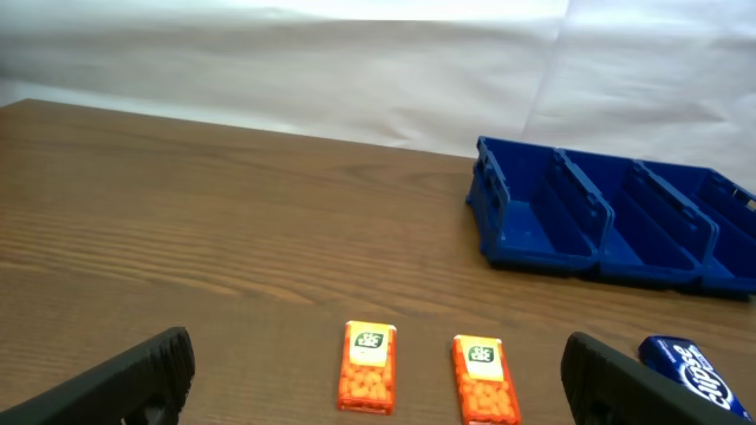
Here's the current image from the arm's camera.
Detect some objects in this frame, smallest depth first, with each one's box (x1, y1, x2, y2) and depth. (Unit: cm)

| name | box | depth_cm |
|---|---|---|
| orange tic tac box | [338, 321, 397, 414] | 25.6 |
| orange tic tac box | [451, 335, 521, 425] | 25.7 |
| blue plastic bin | [566, 150, 718, 286] | 40.3 |
| blue plastic bin | [645, 162, 756, 293] | 41.5 |
| blue plastic bin | [467, 137, 611, 273] | 48.3 |

